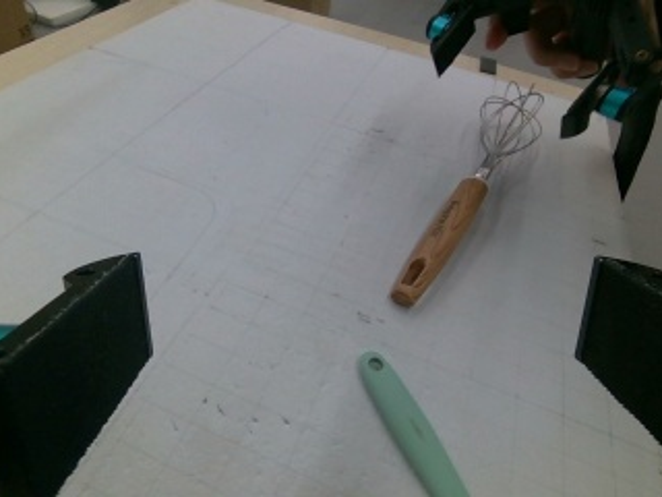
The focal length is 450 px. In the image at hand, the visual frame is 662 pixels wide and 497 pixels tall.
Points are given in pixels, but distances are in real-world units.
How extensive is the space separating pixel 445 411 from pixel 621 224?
23.4 centimetres

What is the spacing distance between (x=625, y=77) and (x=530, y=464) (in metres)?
0.20

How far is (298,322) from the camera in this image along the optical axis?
0.25m

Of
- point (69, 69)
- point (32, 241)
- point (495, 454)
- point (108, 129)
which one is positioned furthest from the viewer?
point (69, 69)

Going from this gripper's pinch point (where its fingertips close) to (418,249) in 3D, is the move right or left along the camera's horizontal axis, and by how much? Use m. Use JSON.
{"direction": "right", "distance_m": 0.047}

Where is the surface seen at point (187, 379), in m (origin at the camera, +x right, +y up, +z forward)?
(-0.070, -0.064, 0.216)

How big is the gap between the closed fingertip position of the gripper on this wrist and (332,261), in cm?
17.0

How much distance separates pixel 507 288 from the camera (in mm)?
289

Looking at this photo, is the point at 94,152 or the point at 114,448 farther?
the point at 94,152

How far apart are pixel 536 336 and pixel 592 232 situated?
0.12 metres

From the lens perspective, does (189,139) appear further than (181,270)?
Yes

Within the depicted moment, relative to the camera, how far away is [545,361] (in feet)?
0.83

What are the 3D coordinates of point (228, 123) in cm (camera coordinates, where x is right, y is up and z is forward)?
(-8.6, 10.5, 37.5)

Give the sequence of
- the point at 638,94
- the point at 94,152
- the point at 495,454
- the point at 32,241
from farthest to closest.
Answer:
the point at 94,152
the point at 32,241
the point at 638,94
the point at 495,454

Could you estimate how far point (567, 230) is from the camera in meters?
0.34

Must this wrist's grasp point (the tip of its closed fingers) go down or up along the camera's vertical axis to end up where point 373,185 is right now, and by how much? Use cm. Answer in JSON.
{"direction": "up", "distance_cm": 5.5}

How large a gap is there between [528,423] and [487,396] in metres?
0.02

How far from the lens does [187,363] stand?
0.22m

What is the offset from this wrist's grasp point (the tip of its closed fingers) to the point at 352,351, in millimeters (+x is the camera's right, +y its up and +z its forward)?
(5, -48, 128)

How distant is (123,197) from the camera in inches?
11.63

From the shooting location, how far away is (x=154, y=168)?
32.1 centimetres

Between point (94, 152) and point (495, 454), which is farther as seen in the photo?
point (94, 152)

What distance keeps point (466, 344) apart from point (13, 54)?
49.9 cm

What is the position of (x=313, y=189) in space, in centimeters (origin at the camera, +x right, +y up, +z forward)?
(-1.3, 4.3, 32.9)

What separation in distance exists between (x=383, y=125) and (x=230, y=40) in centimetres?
21.1

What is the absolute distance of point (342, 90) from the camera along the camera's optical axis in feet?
1.45

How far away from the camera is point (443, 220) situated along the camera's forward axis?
29.4cm
